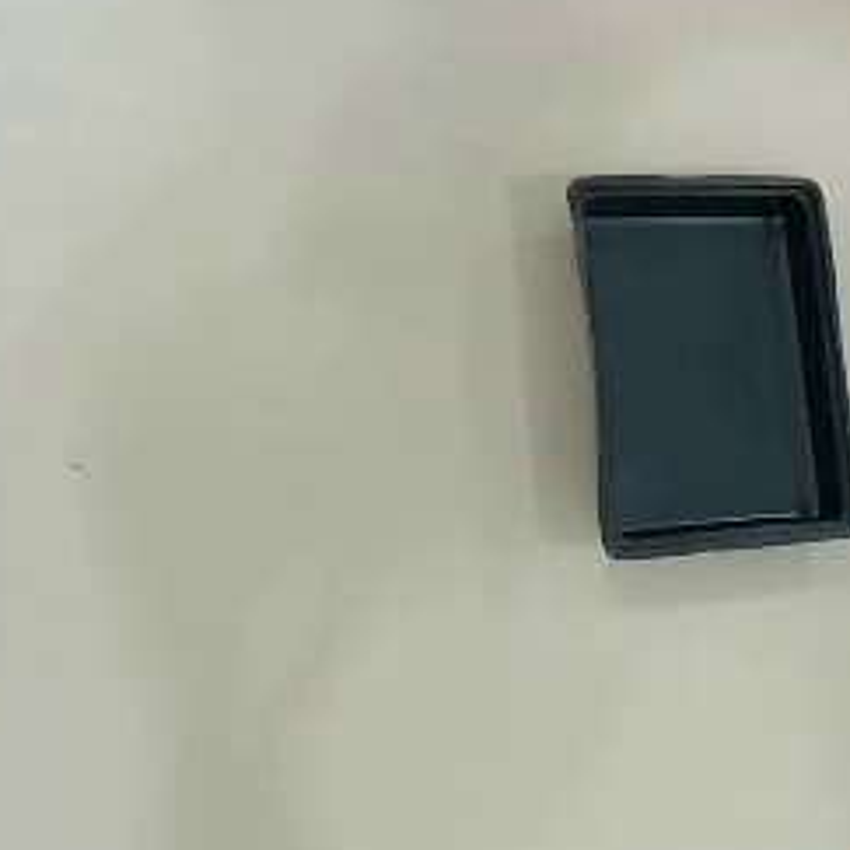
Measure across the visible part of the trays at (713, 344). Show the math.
Actual size ~ 19.1 cm
Edges: (698, 178), (733, 547)
Size in the image = sqrt((733 - 698)**2 + (547 - 178)**2) = 371 px
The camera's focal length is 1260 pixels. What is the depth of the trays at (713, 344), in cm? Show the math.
Depth = focal length * actual size / size in the image = 1260 * 19.1 / 371 = 64.9 cm
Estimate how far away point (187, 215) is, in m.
0.583
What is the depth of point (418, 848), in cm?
60.4
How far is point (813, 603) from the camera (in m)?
0.656
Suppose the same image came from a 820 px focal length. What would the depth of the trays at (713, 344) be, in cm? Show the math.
Depth = focal length * actual size / size in the image = 820 * 19.1 / 371 = 42.2 cm
